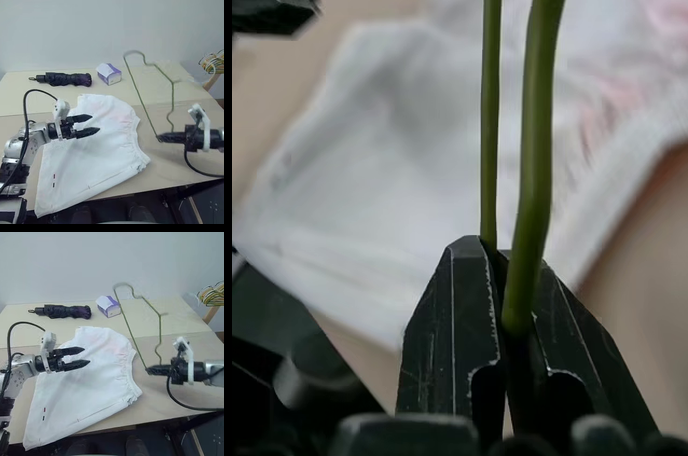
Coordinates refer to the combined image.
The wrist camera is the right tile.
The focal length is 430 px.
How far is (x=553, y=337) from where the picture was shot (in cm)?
6.3

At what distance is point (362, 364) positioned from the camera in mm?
239

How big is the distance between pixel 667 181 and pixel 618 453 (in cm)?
16.4

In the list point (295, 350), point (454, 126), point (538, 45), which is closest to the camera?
point (538, 45)

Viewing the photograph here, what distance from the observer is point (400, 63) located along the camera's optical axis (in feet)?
1.137

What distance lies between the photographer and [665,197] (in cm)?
18.8

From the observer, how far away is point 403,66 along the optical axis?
342 millimetres

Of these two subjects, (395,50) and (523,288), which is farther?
(395,50)

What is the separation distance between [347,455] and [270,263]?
0.311 m

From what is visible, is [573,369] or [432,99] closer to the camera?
[573,369]

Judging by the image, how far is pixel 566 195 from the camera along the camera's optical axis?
20.5 cm

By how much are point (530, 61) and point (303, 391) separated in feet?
1.416

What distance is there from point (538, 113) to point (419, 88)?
0.923 feet

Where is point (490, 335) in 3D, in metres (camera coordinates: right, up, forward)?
(0.004, -0.016, 0.062)

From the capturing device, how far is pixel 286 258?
0.319m

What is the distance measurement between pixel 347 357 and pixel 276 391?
0.795 feet

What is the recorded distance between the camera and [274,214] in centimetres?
35.8

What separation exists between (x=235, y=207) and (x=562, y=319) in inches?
15.86

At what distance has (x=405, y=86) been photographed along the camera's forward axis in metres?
0.331

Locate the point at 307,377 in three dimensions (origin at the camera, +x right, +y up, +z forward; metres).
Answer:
(-0.148, -0.147, 0.416)

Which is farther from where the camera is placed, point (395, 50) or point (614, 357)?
point (395, 50)

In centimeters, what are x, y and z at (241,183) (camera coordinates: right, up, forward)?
(-21.2, 4.3, 41.3)

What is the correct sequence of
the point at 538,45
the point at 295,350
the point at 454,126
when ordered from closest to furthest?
the point at 538,45 < the point at 454,126 < the point at 295,350
